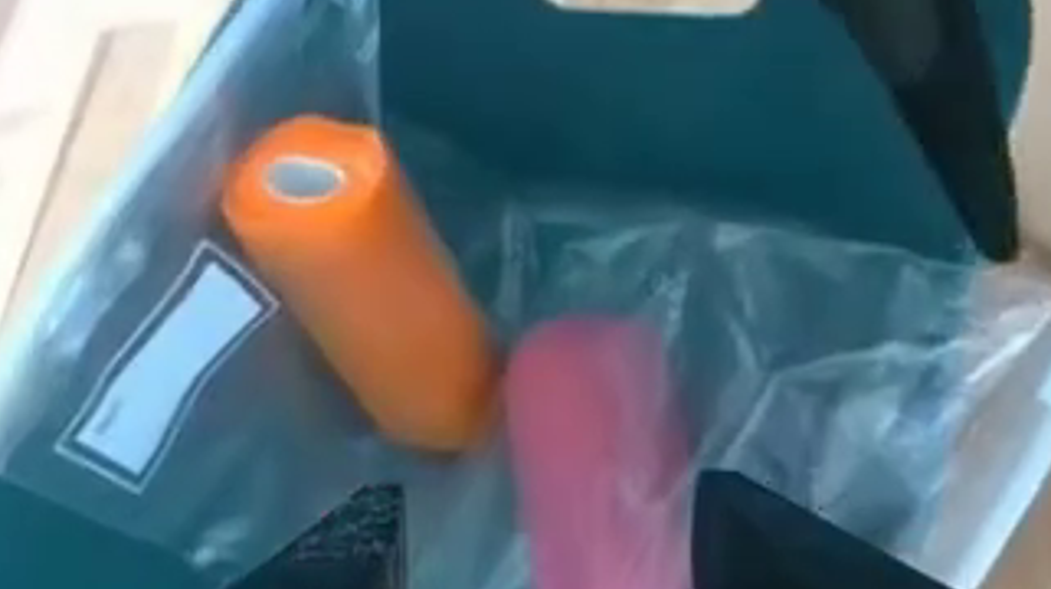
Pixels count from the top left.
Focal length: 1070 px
In pixel coordinates where y counts downward from the top row, which of the orange roll seen at column 325, row 214 or the pink roll seen at column 600, row 456 has the larger y value?
the pink roll
Consider two statements: the pink roll seen at column 600, row 456 is to the right of the orange roll seen at column 325, row 214, and the pink roll seen at column 600, row 456 is to the left of the orange roll seen at column 325, row 214. Which statement holds, the second claim or the first claim?
the first claim
